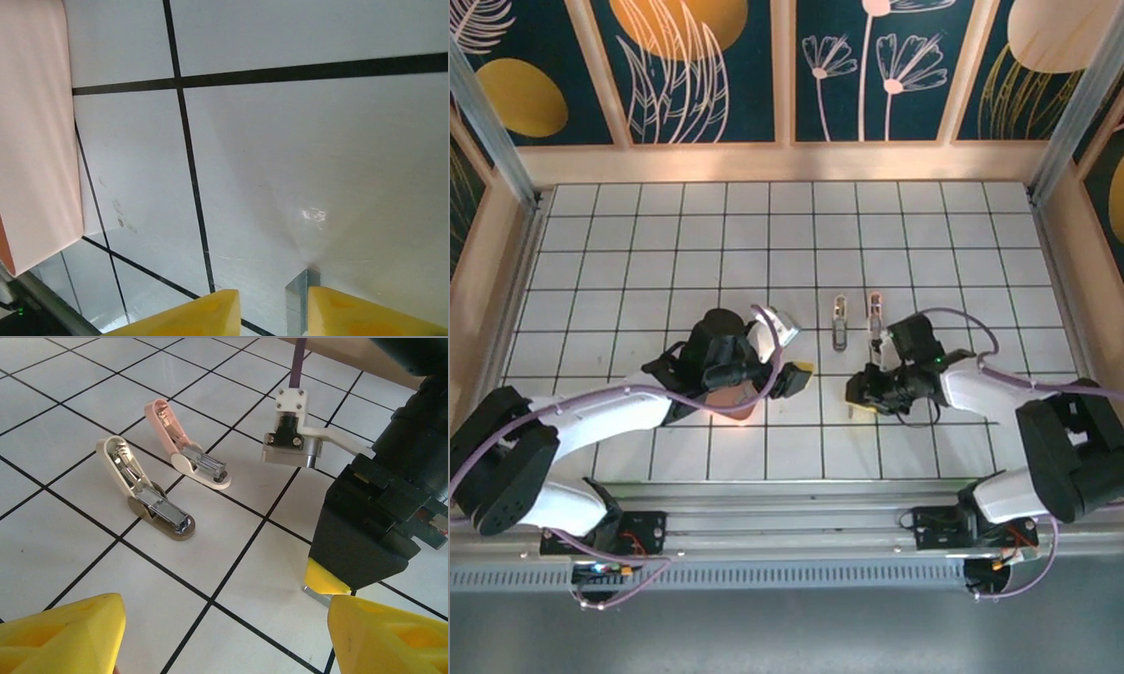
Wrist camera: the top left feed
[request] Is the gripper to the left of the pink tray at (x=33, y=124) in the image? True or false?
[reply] False.
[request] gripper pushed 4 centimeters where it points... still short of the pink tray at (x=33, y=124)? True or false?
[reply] True.
